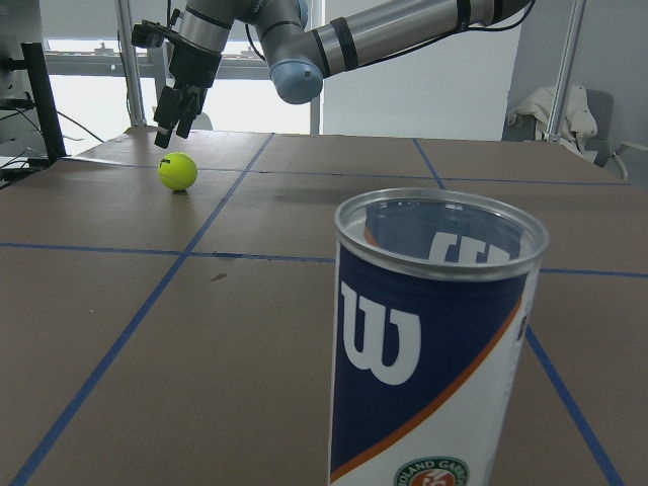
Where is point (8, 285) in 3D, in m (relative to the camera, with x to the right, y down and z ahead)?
(-0.361, 0.046, 0.536)

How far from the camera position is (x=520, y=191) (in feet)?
3.000

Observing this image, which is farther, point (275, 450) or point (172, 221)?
point (172, 221)

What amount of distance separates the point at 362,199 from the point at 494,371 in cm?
8.1

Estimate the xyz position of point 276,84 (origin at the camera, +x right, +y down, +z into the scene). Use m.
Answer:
(-0.070, -0.239, 0.699)

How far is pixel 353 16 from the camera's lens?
696 mm

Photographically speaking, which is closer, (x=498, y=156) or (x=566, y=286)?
(x=566, y=286)

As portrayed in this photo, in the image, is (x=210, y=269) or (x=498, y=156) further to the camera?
(x=498, y=156)

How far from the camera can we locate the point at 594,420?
375 millimetres

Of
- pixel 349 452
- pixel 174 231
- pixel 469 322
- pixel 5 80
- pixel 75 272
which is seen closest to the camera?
pixel 469 322

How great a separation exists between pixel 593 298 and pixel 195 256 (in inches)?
19.37

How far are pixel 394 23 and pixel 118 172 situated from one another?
0.601 metres

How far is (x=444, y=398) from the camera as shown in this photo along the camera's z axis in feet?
0.522

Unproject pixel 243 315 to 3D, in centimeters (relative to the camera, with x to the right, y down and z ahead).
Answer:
(-8.5, 7.4, 49.5)

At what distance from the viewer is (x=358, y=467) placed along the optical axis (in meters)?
0.186

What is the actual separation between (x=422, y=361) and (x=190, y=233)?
1.890 feet

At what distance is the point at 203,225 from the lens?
71.0cm

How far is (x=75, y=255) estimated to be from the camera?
1.990ft

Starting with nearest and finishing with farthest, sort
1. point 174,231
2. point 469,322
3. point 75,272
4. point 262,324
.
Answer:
point 469,322 < point 262,324 < point 75,272 < point 174,231

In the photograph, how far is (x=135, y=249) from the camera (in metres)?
0.630

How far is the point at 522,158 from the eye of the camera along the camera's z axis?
3.803ft

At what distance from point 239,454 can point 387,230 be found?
225 millimetres

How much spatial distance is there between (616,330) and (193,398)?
1.403 feet
